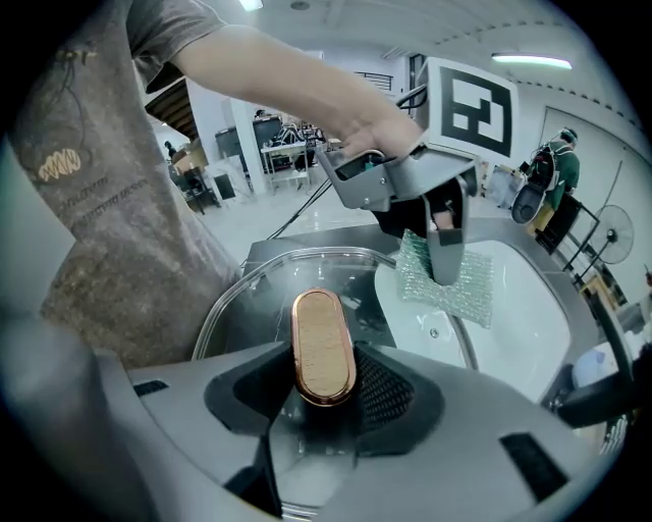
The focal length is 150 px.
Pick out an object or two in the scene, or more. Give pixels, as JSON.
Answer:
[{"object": "round clear glass pot lid", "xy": [255, 297]}]

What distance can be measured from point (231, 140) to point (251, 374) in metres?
3.374

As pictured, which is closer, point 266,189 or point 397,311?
point 397,311

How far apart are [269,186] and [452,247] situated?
3.104m

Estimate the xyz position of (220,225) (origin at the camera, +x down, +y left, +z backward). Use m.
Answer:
(-0.583, 1.555, -1.965)

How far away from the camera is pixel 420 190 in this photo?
84 millimetres

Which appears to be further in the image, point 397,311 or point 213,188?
point 213,188

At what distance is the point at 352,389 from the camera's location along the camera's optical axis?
0.274ft

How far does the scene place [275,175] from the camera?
2.527m

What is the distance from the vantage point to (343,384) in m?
0.084

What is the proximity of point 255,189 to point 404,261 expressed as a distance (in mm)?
3003

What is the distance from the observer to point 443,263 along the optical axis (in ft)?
0.394

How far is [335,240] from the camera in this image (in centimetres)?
27.1

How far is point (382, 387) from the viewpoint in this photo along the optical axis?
68mm

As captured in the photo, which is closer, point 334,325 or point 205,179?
point 334,325

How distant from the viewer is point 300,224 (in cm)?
184.7

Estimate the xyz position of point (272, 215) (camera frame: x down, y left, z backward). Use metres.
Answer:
(-0.695, 0.746, -2.022)

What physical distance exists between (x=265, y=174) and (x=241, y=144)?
2.203 feet
